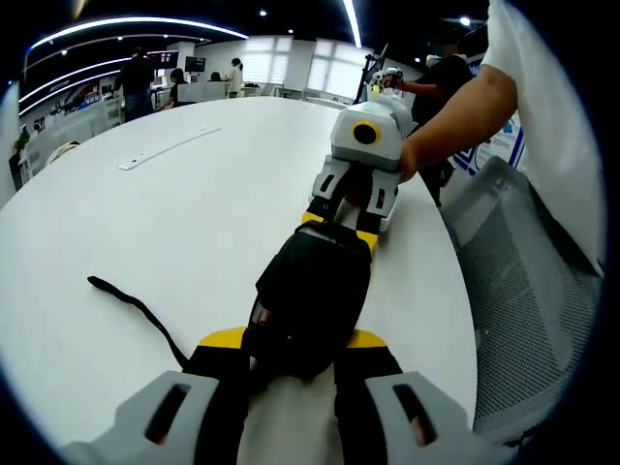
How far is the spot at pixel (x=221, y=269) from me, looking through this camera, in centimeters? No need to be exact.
16 centimeters from the camera.
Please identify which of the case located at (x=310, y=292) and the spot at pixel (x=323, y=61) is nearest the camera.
The case located at (x=310, y=292), I think.
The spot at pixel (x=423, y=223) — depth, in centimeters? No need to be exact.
30 centimeters or so.
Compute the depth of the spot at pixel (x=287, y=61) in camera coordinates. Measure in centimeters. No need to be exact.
Depth: 411 centimeters.
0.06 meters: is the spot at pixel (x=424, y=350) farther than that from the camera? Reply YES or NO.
YES
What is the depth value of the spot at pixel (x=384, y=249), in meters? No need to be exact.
Maybe 0.23 meters.
